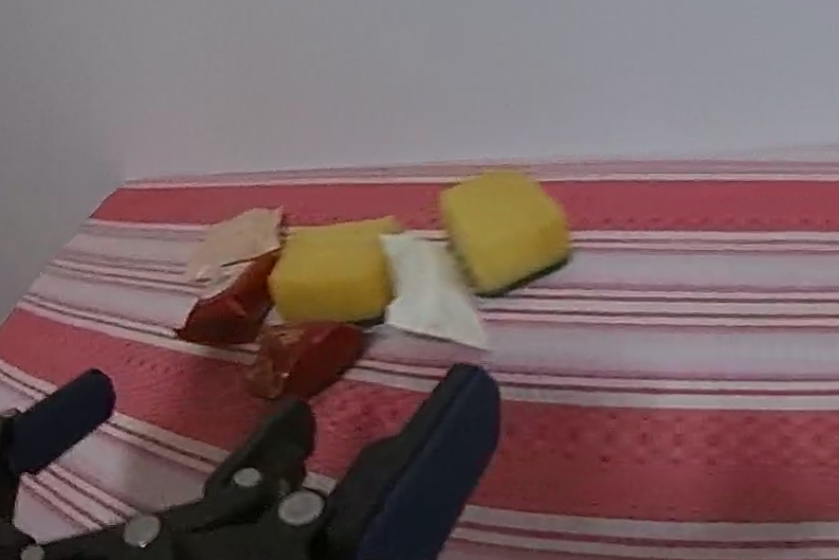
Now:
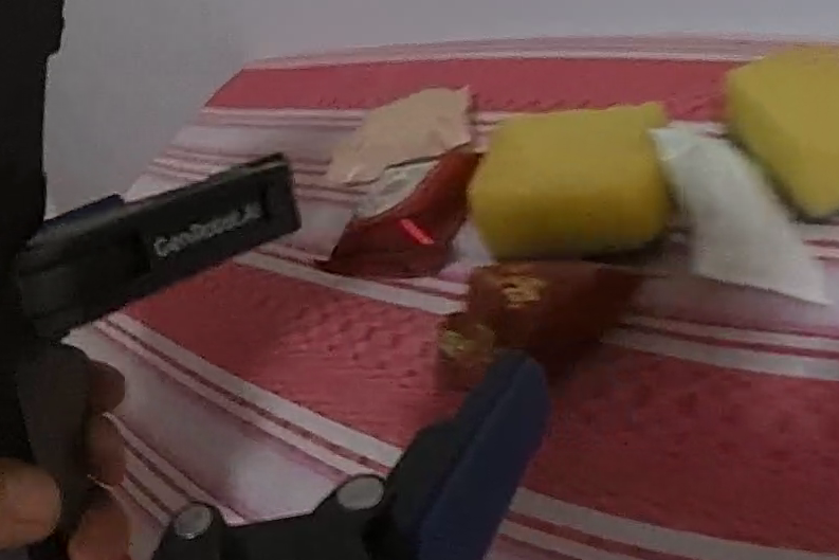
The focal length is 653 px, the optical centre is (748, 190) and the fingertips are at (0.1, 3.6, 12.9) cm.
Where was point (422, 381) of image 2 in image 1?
[238, 409]
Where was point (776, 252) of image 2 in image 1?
[456, 316]
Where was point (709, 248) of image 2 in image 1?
[411, 314]
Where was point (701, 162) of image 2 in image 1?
[412, 257]
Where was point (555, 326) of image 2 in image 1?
[309, 361]
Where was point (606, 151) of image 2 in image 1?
[351, 252]
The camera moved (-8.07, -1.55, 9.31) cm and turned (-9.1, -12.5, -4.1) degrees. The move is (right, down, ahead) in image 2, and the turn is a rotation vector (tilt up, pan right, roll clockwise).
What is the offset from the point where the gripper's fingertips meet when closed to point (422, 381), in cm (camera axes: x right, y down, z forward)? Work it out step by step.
In image 1: (238, 409)
Lens distortion: too large to triangulate
Estimated depth ≈ 18.5 cm
Right of the camera ≈ -10.5 cm
Down from the camera ≈ 6.2 cm
From the fingertips = (right, down, depth) - fingertips = (-10.5, 6.2, 18.5) - (0.1, 3.6, 12.9) = (-10.6, 2.6, 5.6) cm
Between the fingers? no
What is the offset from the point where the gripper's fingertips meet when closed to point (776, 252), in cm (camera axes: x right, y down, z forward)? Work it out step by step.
In image 1: (456, 316)
Lens distortion: too large to triangulate
Estimated depth ≈ 19.0 cm
Right of the camera = (x - centre x) · depth / focal length = (776 - 748) · 19.0 / 653 = 0.8 cm
Down from the camera = (y - centre y) · depth / focal length = (252 - 190) · 19.0 / 653 = 1.8 cm
From the fingertips = (right, down, depth) - fingertips = (0.8, 1.8, 19.0) - (0.1, 3.6, 12.9) = (0.7, -1.8, 6.1) cm
Between the fingers? no
